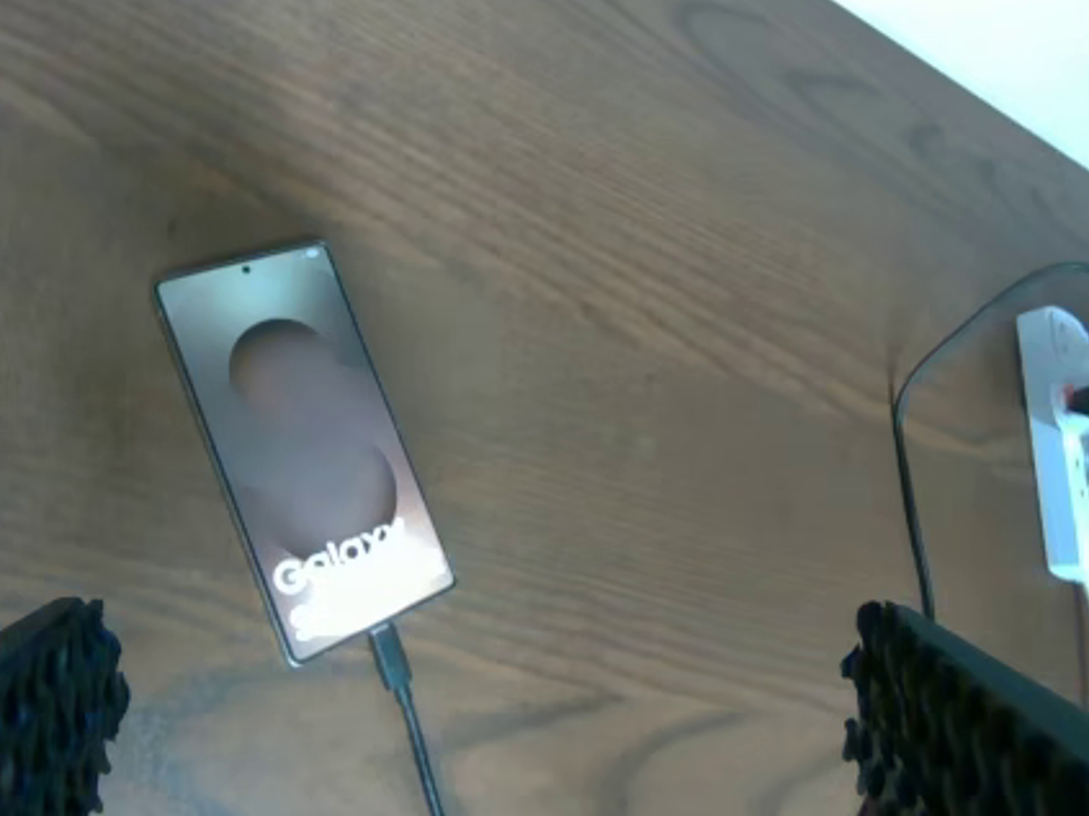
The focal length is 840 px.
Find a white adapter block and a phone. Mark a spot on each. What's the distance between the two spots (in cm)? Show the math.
White adapter block: pixel (1054, 341), depth ≈ 63.3 cm
Phone: pixel (351, 562), depth ≈ 33.8 cm
Difference in the image plane ≈ 49.0 cm
Depth difference = 63.3 - 33.8 = 29.5 cm
Straight-line distance = √(difference in the image plane² + depth difference²) = √(49.0² + 29.5²) = 57.2 cm
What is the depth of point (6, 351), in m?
0.306
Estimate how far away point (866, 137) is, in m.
0.627
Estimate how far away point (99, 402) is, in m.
0.316
